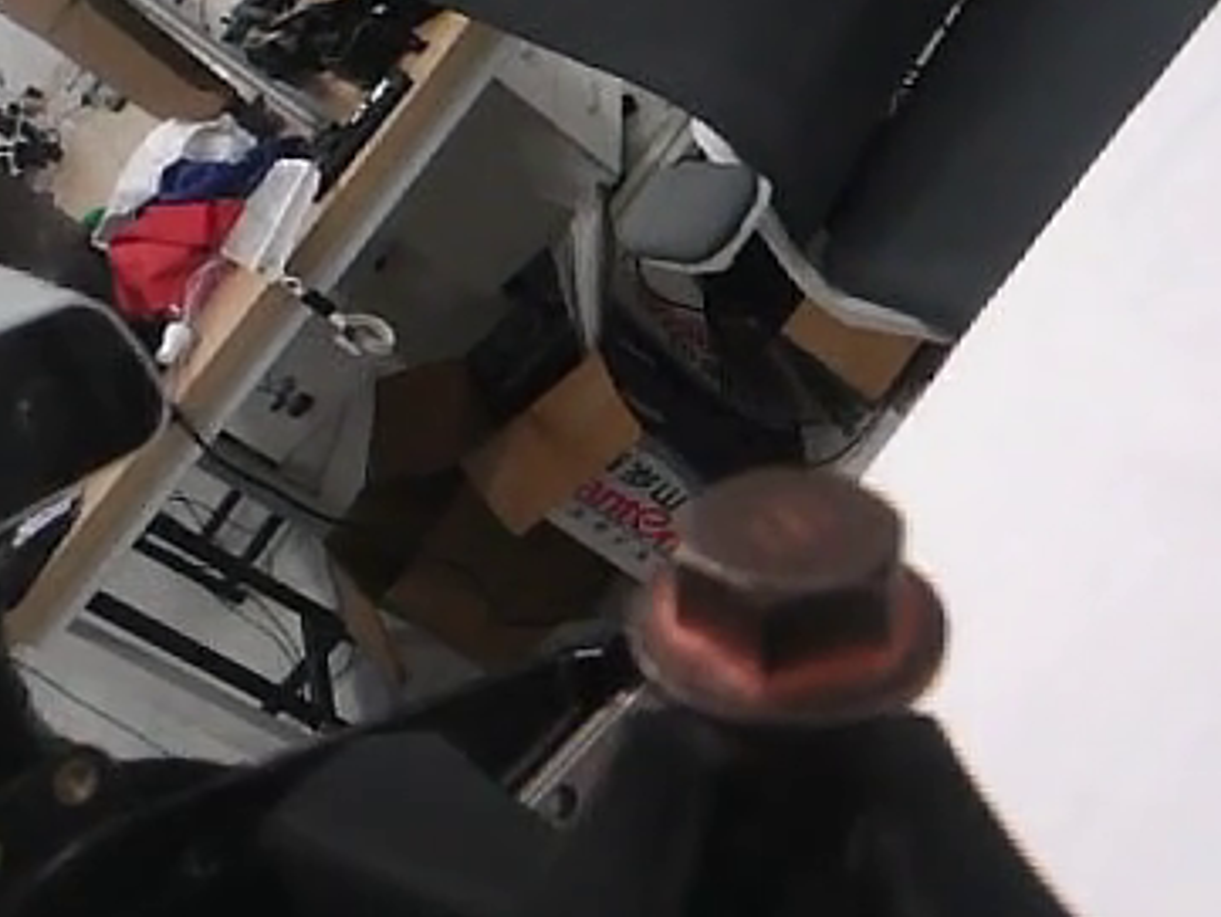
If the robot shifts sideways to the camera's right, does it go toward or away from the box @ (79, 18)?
away from

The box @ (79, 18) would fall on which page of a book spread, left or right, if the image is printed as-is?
left

